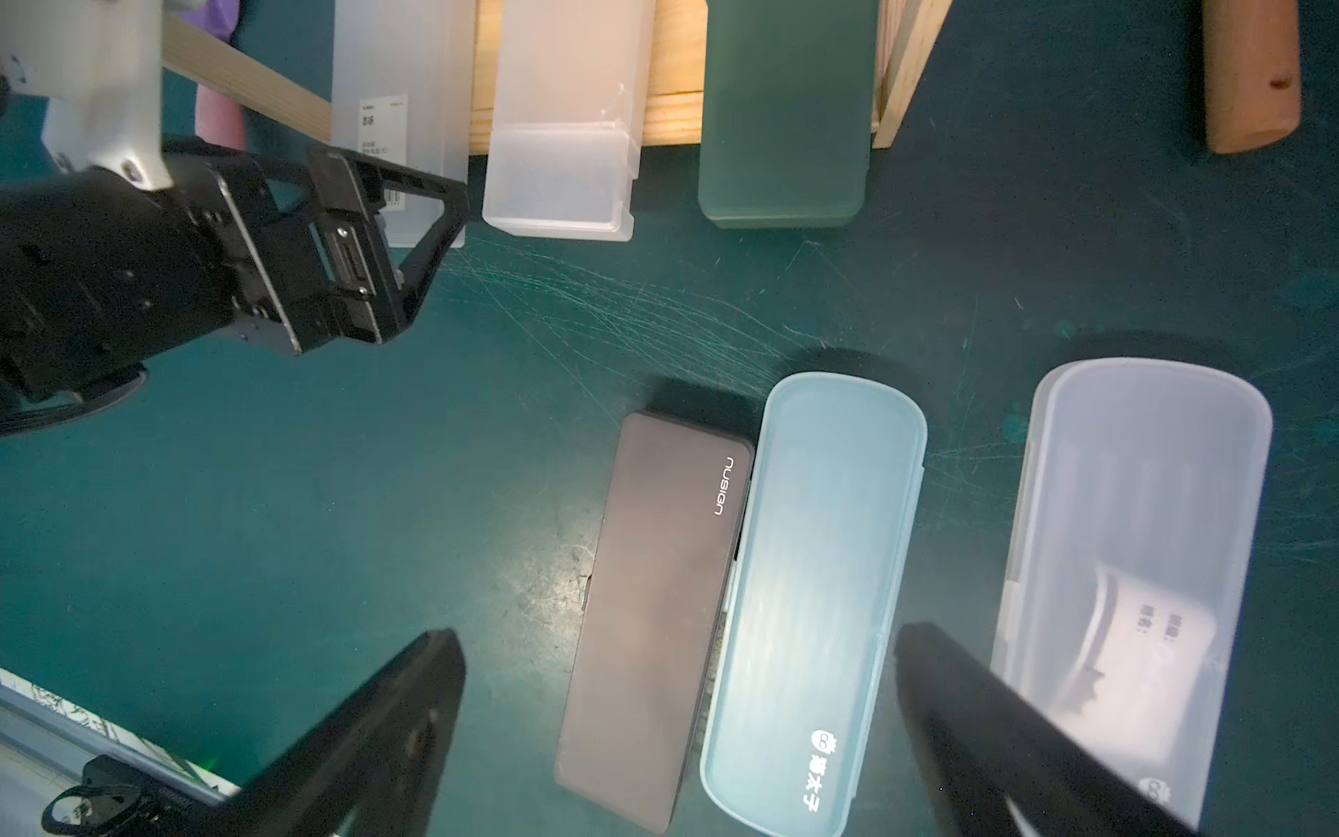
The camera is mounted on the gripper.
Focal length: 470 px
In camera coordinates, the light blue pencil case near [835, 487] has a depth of 22 cm.
